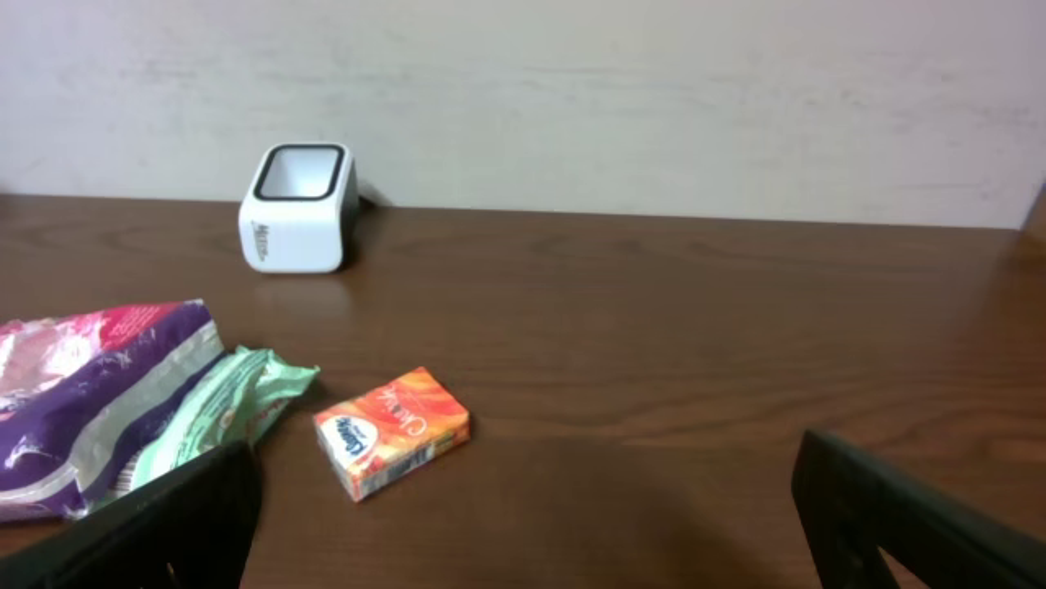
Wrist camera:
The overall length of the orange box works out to 73 mm.
